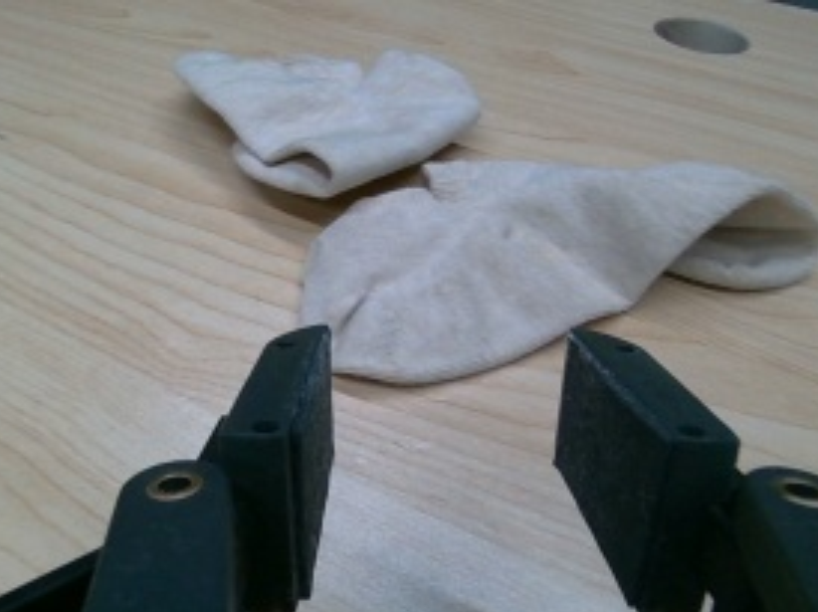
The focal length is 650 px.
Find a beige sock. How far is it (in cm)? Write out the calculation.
Position in the image: (461, 267)
Edges: (303, 311), (768, 179)
Apparent span = √((768 − 303)² + (311 − 179)²) = 483 px
Actual span ≈ 13.4 cm
Distance = focal length × actual span ÷ apparent span = 650 × 13.4 ÷ 483 = 18.0 cm
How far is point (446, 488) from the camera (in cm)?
14.3
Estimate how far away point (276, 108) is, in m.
0.217
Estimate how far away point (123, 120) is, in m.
0.247
